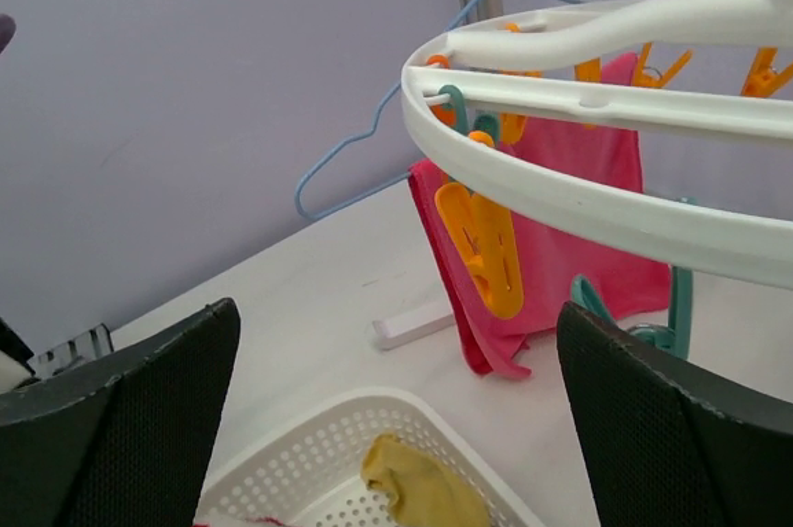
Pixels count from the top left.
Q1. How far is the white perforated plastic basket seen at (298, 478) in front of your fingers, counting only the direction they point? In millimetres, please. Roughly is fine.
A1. 66

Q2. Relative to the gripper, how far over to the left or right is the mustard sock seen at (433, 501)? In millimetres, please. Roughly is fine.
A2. right by 24

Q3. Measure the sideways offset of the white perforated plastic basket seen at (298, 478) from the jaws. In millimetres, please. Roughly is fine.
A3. left by 92

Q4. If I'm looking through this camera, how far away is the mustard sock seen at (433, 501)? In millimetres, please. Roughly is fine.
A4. 423

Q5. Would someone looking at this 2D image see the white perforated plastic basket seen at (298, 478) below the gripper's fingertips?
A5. yes

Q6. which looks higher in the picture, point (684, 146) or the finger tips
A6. point (684, 146)

